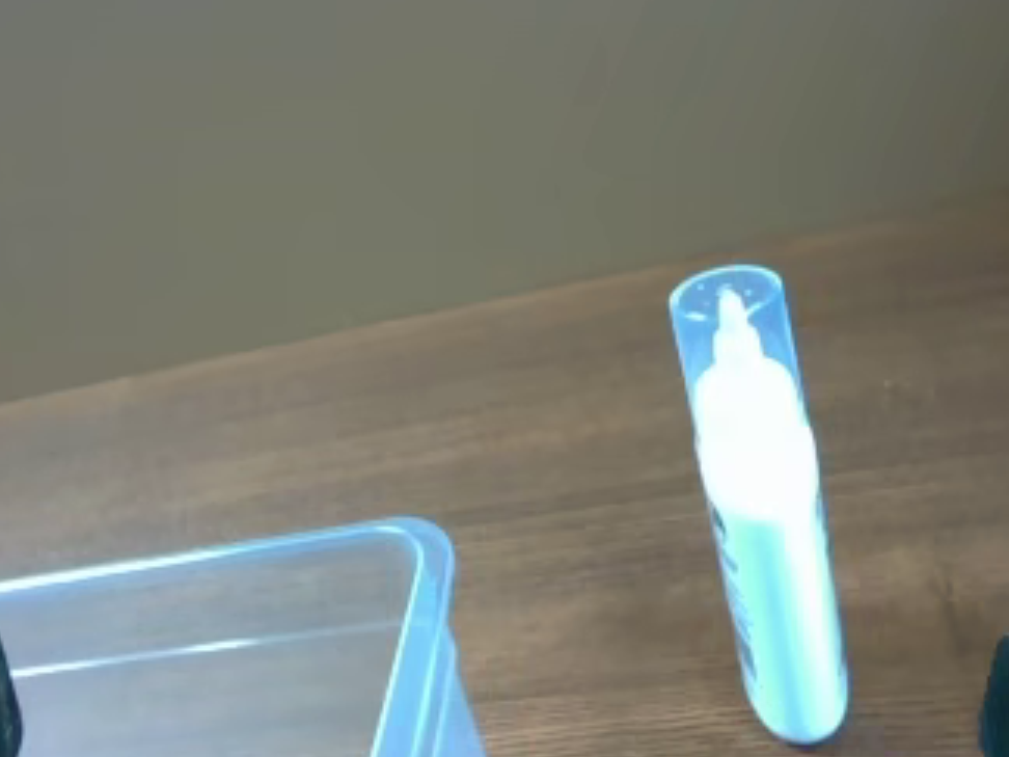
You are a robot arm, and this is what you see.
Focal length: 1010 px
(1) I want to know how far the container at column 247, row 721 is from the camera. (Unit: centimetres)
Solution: 32.1 cm
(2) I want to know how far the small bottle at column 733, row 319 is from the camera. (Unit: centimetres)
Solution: 26.0 cm
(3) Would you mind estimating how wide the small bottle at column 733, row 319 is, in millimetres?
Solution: 28 mm
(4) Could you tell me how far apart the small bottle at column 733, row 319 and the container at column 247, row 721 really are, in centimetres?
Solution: 20.1 cm
